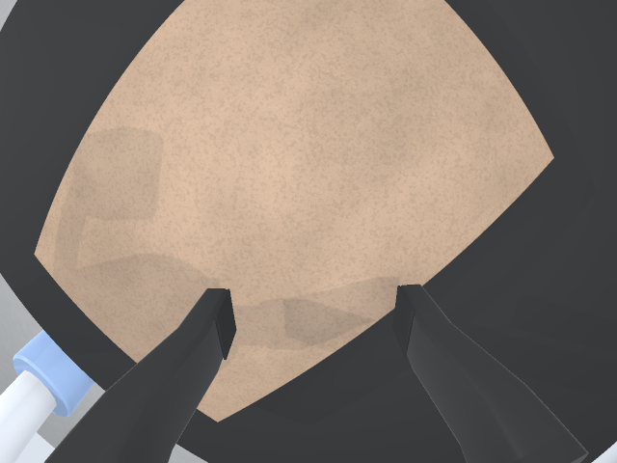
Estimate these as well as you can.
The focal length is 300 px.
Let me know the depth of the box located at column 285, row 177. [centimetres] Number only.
11.3
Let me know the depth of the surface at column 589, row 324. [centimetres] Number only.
16.5
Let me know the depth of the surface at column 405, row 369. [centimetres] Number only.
17.5
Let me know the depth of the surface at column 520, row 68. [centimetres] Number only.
11.5
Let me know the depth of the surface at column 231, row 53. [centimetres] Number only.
9.8
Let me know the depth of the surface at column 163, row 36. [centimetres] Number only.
9.5
